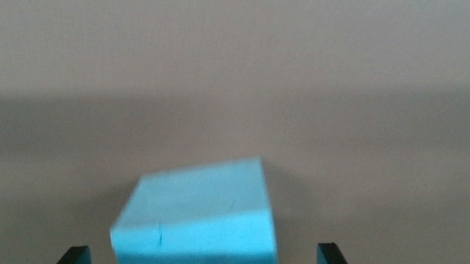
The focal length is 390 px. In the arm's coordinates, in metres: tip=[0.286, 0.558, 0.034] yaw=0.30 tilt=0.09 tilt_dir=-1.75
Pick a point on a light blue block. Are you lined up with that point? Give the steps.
Light blue block: pixel (192, 236)
Spot straight below the gripper: (206, 249)
Gap right in the picture: about -0.001 m
Gap up in the picture: about 0.020 m
Picture right, in the arm's axes = (cos(yaw), sin(yaw)) = (cos(0.30), sin(0.30)) = (0.955, 0.296)
Picture up, in the arm's axes = (-sin(yaw), cos(yaw)) = (-0.296, 0.955)
Move = gap right * picture right + gap up * picture up = -0.001 * (0.955, 0.296) + 0.020 * (-0.296, 0.955) = (-0.007, 0.019) m
Target = tip + move = (0.286, 0.558) + (-0.007, 0.019) = (0.279, 0.577) m
Length of the move = sqrt((-0.007)^2 + 0.019^2) = 0.02025 m
Lined up (within 0.02 m)? 0.02025 >= 0.02, so no
